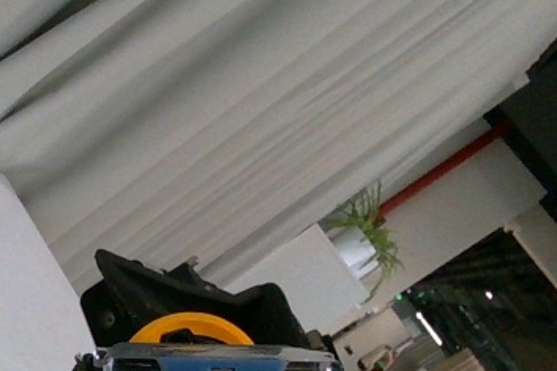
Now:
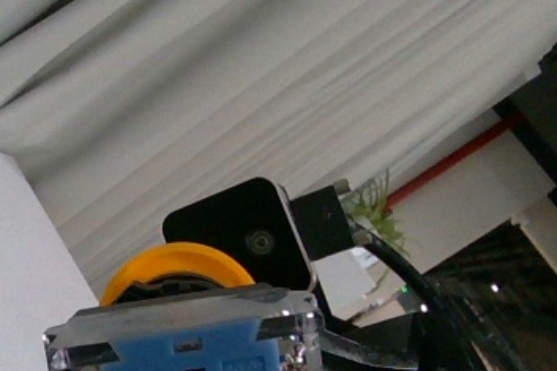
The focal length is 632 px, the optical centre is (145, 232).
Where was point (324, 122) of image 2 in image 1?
[315, 134]
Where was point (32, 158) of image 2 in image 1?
[24, 175]
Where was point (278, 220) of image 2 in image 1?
moved
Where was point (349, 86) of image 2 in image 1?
[339, 98]
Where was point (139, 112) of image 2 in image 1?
[130, 129]
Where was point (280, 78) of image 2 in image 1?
[269, 92]
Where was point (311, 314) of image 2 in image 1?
moved
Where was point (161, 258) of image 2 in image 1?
moved
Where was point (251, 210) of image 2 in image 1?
moved
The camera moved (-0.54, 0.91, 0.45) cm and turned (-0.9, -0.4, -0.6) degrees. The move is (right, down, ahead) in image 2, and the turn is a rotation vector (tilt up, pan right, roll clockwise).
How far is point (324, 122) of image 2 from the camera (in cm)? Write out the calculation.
Same point in image 1: (315, 134)
Lens distortion: small
Corrected for the turn = (315, 134) rotated by (0.9, 0.4, 0.6) degrees = (321, 125)
Disparity in x = 321 − 324 = -3 px, too small to triangulate
Depth by eye ≈ 142.8 cm
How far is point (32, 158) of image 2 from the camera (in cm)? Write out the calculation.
Same point in image 1: (24, 175)
Lens distortion: small
Corrected for the turn = (24, 175) rotated by (0.9, 0.4, 0.6) degrees = (29, 164)
Disparity in y = 164 − 158 = 6 px, too small to triangulate
Depth by eye ≈ 97.4 cm
